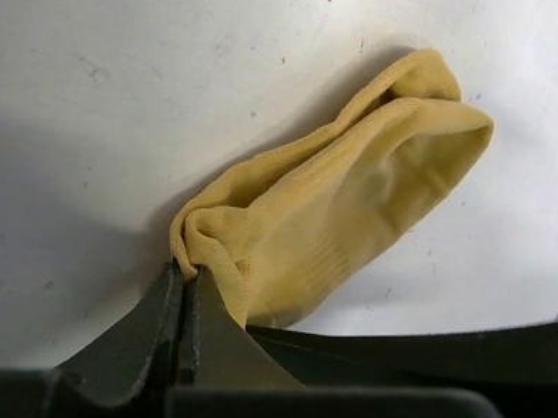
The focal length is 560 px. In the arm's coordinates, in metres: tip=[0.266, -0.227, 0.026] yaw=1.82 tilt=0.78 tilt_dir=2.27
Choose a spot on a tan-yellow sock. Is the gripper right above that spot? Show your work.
Tan-yellow sock: at (301, 214)
Spot straight below the gripper: (153, 248)
Error right in the picture ≈ 0.048 m
Error up in the picture ≈ -0.003 m
Picture right, in the arm's axes = (cos(yaw), sin(yaw)) = (cos(1.82), sin(1.82)) = (-0.247, 0.969)
Picture up, in the arm's axes = (-sin(yaw), cos(yaw)) = (-0.969, -0.247)
Move = error right × picture right + error up × picture up = 0.048 × (-0.247, 0.969) + (-0.003) × (-0.969, -0.247) = (-0.009, 0.047) m
Target = tip + move = (0.266, -0.227) + (-0.009, 0.047) = (0.257, -0.180) m
Length of the move = √((-0.009)² + 0.047²) = 0.048 m
Lined up (within 0.02 m)? 0.048 ≥ 0.02, so no
